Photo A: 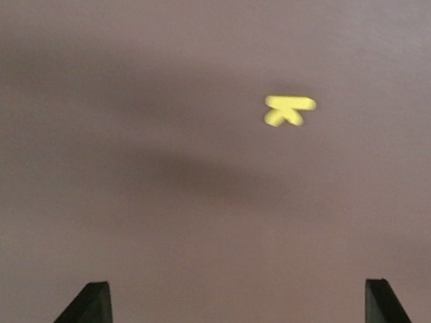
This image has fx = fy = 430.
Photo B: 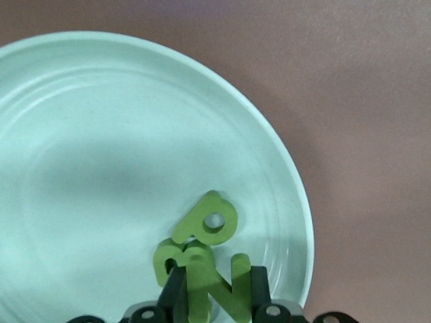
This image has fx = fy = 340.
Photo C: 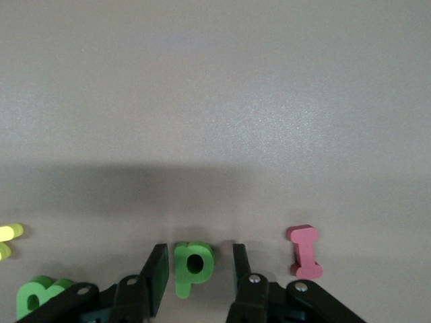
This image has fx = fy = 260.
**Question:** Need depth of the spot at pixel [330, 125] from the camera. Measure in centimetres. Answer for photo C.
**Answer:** 16.2

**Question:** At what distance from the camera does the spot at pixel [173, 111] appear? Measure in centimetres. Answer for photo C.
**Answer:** 16.0

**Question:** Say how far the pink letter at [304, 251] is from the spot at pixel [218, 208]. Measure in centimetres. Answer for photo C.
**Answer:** 5.8

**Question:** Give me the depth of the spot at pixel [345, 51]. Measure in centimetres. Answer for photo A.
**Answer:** 30.6

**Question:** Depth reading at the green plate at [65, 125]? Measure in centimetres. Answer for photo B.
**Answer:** 17.7

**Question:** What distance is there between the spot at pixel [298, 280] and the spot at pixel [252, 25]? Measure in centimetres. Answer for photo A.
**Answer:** 21.0

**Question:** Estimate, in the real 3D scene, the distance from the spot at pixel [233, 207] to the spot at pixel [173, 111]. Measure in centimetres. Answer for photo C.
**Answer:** 7.0

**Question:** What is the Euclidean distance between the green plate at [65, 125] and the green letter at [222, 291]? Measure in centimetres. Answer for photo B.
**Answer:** 11.3

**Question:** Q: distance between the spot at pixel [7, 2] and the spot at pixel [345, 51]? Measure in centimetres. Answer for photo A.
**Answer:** 25.9

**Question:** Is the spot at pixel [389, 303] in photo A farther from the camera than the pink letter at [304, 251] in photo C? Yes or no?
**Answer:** no

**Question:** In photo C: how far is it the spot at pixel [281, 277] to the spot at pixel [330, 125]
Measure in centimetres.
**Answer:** 10.0

